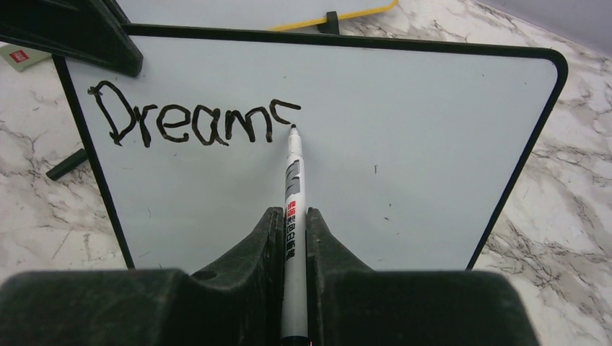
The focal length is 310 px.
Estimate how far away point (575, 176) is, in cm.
39.3
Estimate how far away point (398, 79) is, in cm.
18.2
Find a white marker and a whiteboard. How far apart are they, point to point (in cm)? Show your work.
White marker: at (294, 317), depth ≈ 9.2 cm
Whiteboard: at (419, 125), depth ≈ 19.8 cm
Gap across the image ≈ 10.5 cm
Depth gap = 19.8 - 9.2 = 10.6 cm
Distance = sqrt(gap across the image^2 + depth gap^2) = sqrt(10.5^2 + 10.6^2) = 14.9 cm
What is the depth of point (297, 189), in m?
0.149
